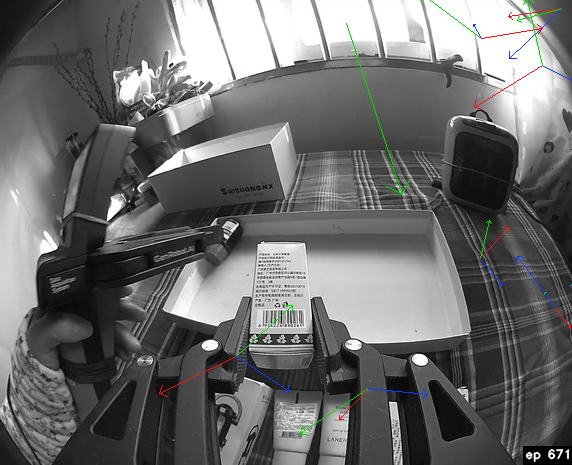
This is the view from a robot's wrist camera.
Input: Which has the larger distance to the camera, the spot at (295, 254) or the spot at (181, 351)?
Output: The spot at (181, 351)
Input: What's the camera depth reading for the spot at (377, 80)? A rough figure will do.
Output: Roughly 15 inches
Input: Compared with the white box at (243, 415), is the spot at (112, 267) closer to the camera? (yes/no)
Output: Yes
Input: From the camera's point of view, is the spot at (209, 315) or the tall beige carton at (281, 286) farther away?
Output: The spot at (209, 315)
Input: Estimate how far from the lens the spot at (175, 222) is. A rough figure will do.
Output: Roughly 15 inches
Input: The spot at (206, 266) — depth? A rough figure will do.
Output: Roughly 10 inches
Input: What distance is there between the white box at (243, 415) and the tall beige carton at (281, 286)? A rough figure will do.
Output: Roughly 4 inches
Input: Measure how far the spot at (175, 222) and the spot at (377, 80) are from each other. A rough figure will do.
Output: Roughly 22 inches
